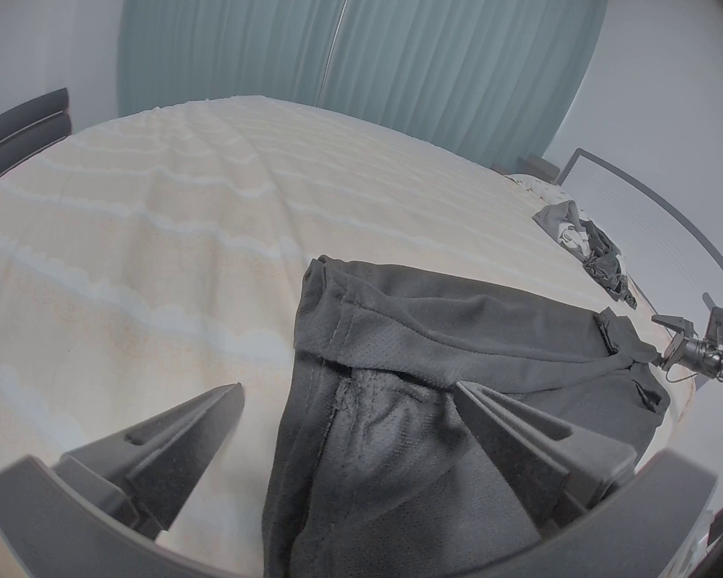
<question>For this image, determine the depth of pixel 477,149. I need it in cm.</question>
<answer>Somewhere near 142.7 centimeters.</answer>
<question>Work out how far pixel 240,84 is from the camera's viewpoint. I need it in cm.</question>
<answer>Maybe 103.3 centimeters.</answer>
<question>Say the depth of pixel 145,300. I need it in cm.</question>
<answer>9.6 centimeters.</answer>
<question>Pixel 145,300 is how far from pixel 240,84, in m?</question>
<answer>About 1.759 meters apart.</answer>
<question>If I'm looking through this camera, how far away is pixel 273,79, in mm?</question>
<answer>1042 millimeters or so.</answer>
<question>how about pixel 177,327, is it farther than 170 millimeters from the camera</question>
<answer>no</answer>
